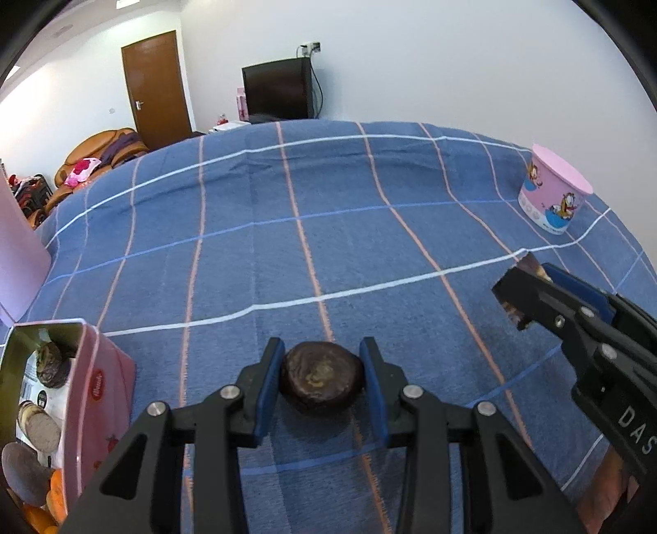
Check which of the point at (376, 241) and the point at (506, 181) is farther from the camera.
point at (506, 181)
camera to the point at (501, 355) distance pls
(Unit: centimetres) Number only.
12.2
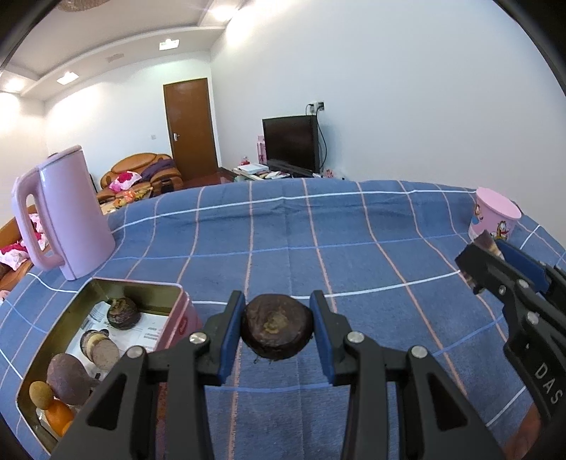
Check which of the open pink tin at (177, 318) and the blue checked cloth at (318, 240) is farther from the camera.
blue checked cloth
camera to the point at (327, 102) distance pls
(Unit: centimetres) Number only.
130.7
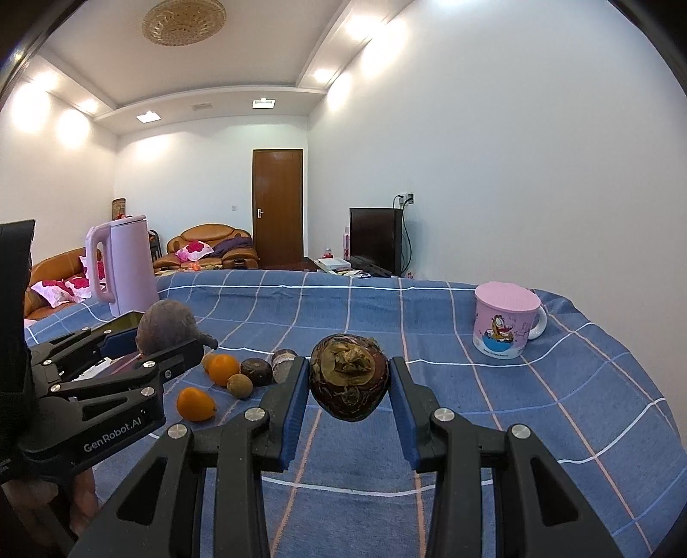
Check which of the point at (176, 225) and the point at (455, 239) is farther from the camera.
point at (176, 225)
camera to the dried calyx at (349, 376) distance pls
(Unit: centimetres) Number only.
10.6
